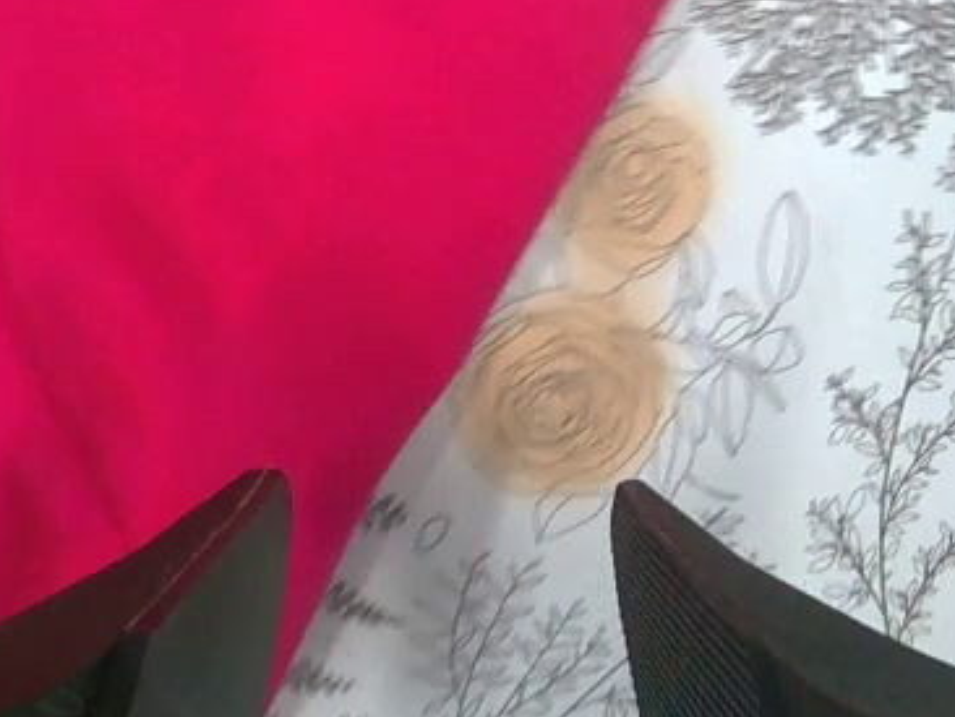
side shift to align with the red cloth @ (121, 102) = Left by 5cm
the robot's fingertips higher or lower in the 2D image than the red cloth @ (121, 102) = Lower
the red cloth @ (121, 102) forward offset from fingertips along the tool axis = 6cm
